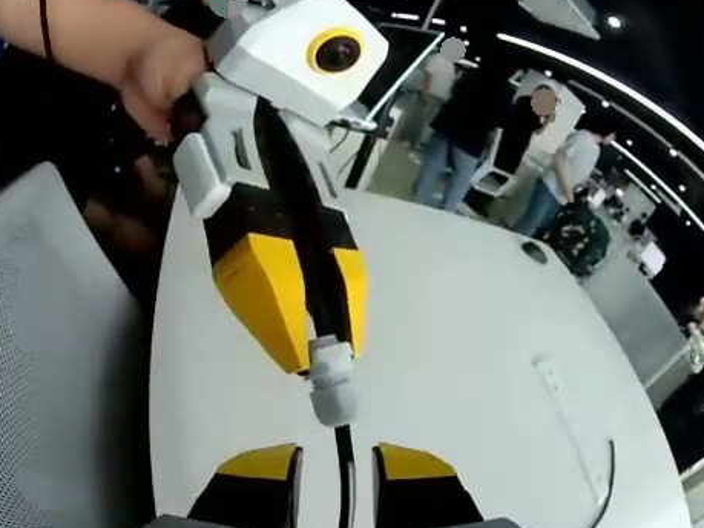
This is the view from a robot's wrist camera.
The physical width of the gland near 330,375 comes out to 1.5 centimeters.
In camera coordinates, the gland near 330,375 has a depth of 10.7 centimeters.
